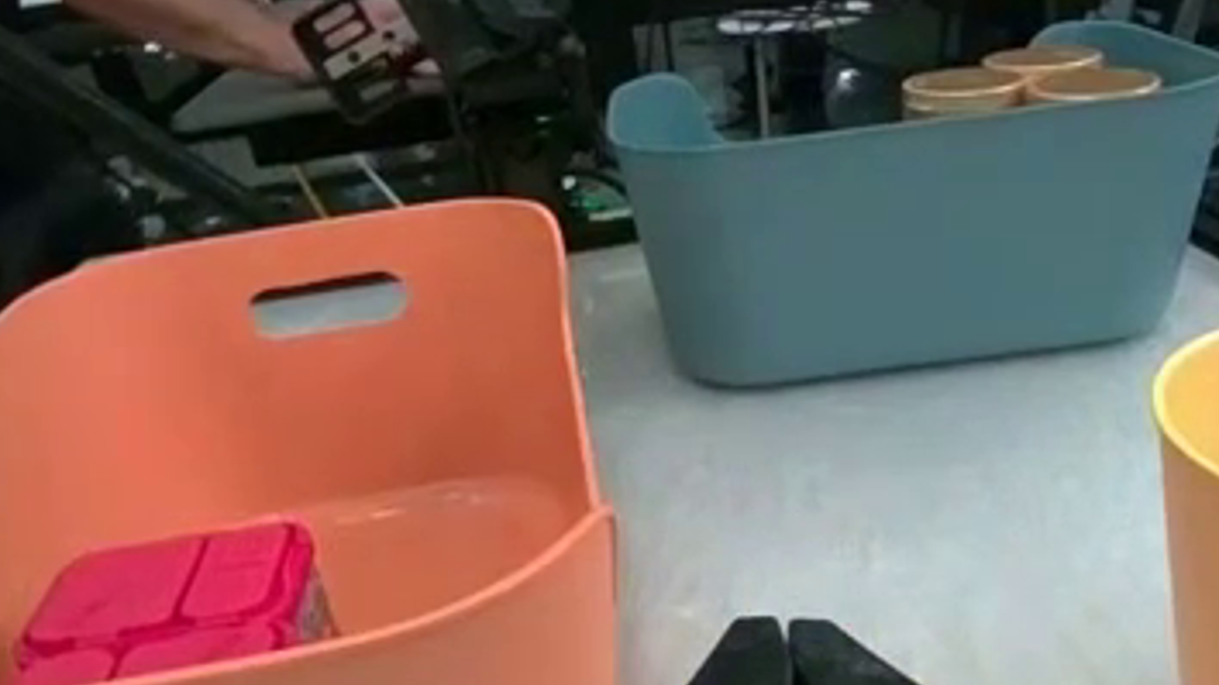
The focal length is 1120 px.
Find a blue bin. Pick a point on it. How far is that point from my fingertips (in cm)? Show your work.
Where the fingertips would meet: pixel (799, 666), depth ≈ 10.9 cm
Blue bin: pixel (938, 242), depth ≈ 46.1 cm
Forward = object depth − fingertip depth = 46.1 − 10.9 = 35.2 cm
Right of the fingertips ≈ 9.1 cm
Down from the fingertips ≈ -11.5 cm
Total distance = √(forward² + right² + down²) = √(35.2² + 9.1² + (-11.5)²) = 38.1 cm
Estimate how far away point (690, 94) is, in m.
0.59
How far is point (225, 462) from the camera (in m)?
0.44
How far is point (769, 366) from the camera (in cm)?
50.6
